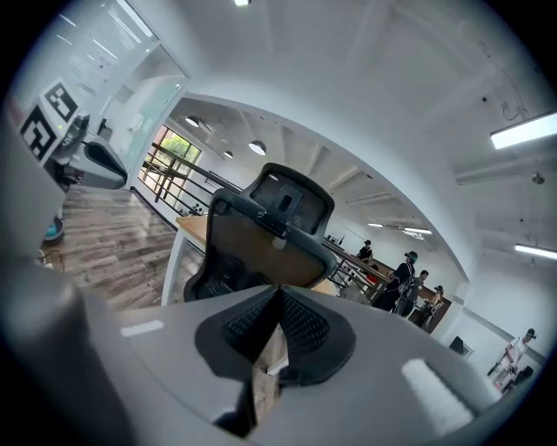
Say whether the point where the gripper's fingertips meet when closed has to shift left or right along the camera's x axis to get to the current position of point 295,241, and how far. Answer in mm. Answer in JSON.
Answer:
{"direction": "right", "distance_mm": 55}

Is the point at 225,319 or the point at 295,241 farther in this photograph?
the point at 295,241

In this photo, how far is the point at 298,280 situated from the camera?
1.566 feet

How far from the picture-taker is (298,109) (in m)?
1.442

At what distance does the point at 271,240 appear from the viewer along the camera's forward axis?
0.454 meters

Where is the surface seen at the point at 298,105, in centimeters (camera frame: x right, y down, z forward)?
(24.3, -157.0, 143.8)

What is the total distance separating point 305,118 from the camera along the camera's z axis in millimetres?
1448

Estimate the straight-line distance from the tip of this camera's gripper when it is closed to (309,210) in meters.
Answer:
0.359

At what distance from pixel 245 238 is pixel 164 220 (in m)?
2.138

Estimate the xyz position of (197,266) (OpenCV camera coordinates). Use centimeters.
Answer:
(-102.0, 55.6, 143.3)

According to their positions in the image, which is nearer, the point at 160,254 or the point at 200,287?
the point at 200,287

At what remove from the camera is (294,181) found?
417 millimetres

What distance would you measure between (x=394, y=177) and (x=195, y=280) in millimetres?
2365

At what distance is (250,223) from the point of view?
1.474ft

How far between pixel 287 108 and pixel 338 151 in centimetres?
89.8

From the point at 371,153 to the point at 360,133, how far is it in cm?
30.9

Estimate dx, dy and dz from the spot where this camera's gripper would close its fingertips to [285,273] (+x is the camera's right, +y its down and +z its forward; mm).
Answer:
(26, 152, 385)

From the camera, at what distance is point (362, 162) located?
4.823 ft

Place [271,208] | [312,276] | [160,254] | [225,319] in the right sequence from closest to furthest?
[225,319]
[271,208]
[312,276]
[160,254]

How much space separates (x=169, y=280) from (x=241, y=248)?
603mm

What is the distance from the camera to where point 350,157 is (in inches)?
60.15

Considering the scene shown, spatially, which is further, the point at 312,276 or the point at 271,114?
the point at 271,114

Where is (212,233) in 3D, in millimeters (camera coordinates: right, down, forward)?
(-276, 48, 503)

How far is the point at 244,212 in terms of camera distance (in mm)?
435

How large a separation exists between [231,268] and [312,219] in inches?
15.81

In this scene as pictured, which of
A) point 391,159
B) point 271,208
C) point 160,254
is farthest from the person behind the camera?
point 391,159

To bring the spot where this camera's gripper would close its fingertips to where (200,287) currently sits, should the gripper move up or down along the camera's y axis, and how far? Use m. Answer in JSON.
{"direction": "down", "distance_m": 0.278}
